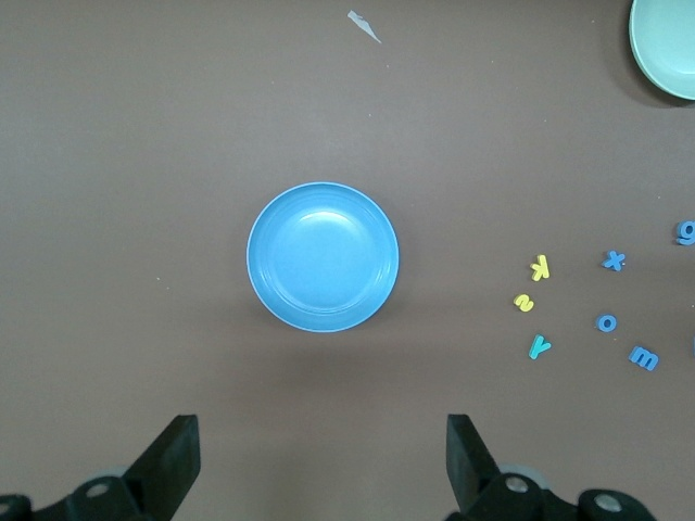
Query: Suppose the planner flips the frame vertically. Which side, left or right, holds the blue plate located at (662, 24)?
Result: right
Query: Imagine arms parked at each side of the frame. Which arm, right or left, would need to stretch less to reach the blue plate located at (662, 24)?
Result: right
